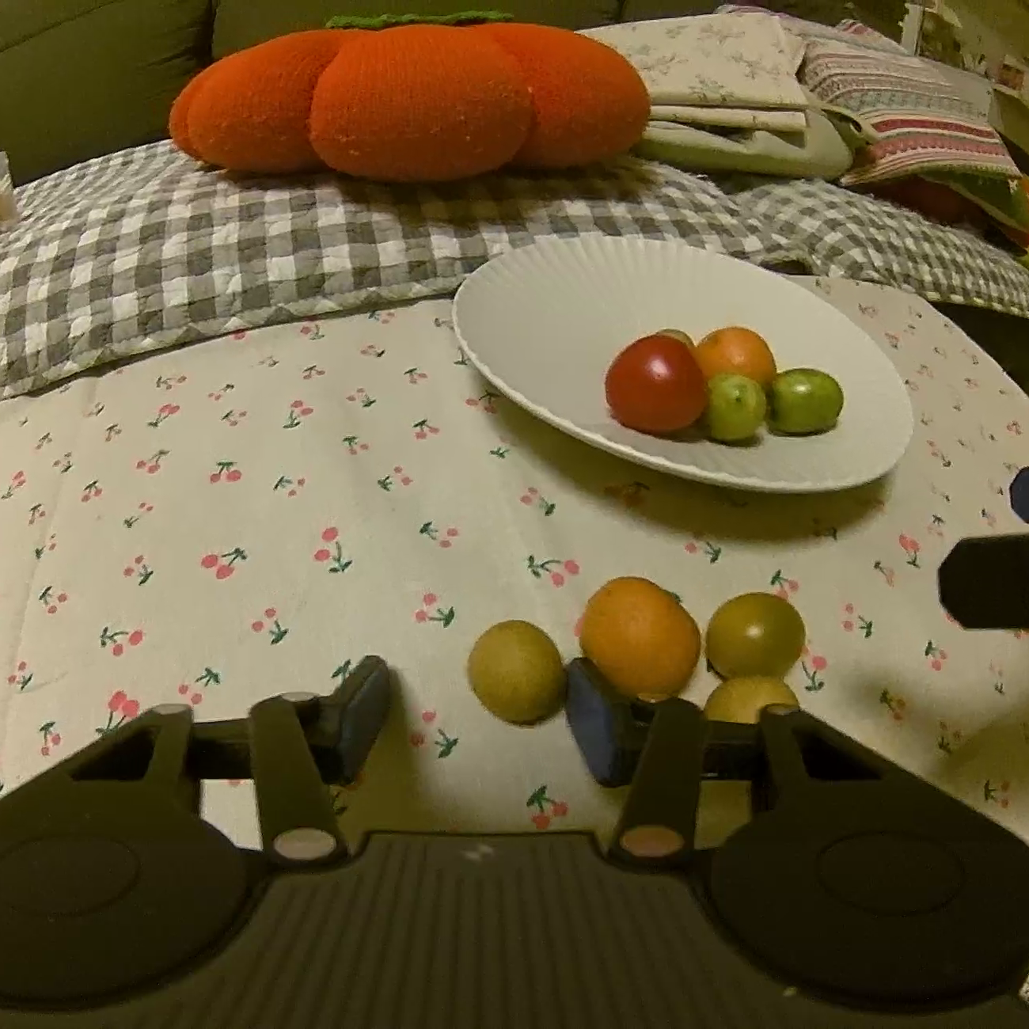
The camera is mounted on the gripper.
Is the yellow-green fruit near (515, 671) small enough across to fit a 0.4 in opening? no
